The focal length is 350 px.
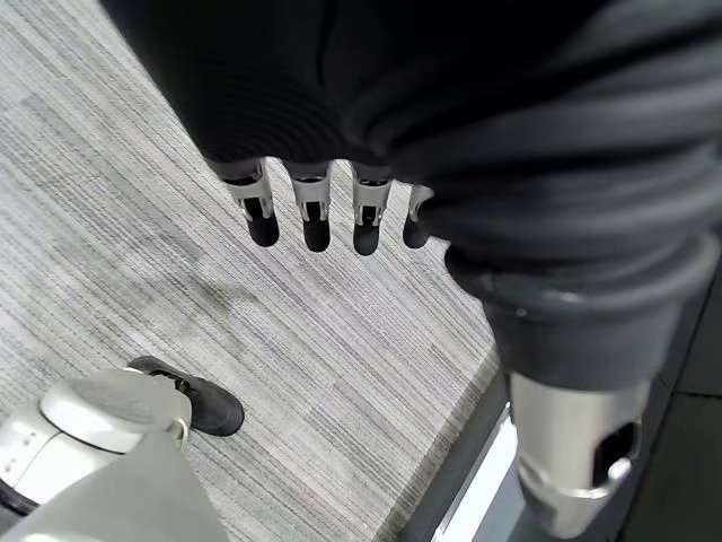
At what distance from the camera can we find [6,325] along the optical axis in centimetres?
44.2

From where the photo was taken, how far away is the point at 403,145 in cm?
5.7

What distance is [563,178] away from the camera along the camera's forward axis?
0.148 feet

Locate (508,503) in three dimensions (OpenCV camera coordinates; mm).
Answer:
(200, 305, 509)

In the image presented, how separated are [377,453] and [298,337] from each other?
24.7 centimetres

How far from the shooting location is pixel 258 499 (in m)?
0.536

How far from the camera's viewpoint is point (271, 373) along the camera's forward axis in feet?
1.840

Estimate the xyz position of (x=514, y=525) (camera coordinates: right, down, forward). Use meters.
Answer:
(0.210, 0.338, 0.510)

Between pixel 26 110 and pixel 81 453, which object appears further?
pixel 26 110

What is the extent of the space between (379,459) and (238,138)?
2.053 feet

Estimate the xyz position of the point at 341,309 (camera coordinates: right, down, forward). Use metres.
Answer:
(-0.049, 0.033, 0.615)

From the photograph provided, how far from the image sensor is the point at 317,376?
23.19 inches

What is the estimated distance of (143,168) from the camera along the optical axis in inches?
20.45

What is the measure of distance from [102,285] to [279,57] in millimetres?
555

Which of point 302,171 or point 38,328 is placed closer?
point 302,171

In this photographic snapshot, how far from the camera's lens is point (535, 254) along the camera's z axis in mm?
50

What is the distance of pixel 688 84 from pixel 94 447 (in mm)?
269

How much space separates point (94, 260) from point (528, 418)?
58.7 cm

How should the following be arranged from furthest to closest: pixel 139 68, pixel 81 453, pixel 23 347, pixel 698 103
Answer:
pixel 139 68 > pixel 23 347 > pixel 81 453 > pixel 698 103

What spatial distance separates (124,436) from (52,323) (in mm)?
377

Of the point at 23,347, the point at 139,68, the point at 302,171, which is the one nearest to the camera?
the point at 302,171

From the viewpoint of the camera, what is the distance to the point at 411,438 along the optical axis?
64.1cm
